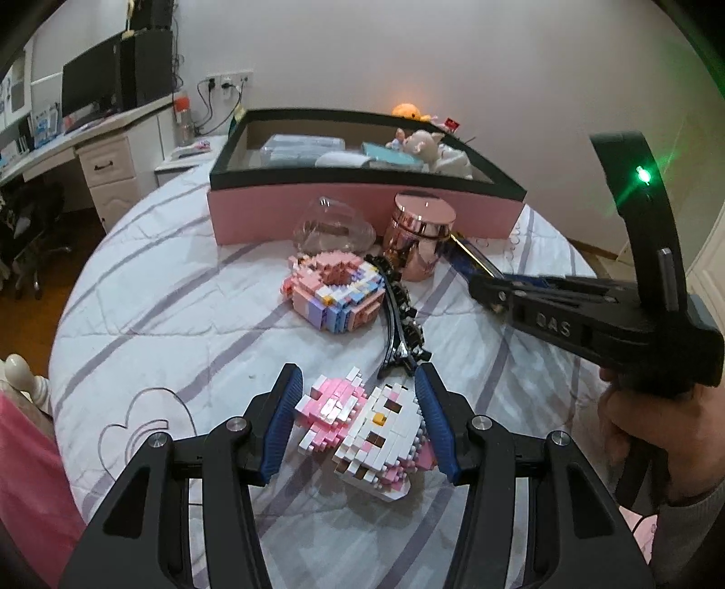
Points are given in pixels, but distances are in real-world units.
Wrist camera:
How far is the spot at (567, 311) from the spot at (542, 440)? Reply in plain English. Taking depth into account, the spot at (567, 311) and the spot at (542, 440) are 0.058 m apart.
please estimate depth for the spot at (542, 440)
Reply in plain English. The spot at (542, 440) has a depth from the camera of 0.064 m.
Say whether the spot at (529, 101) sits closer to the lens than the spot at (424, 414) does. no
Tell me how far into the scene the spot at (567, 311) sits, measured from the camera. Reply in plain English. Relative to the camera, the spot at (567, 311) sits at a depth of 0.094 m.
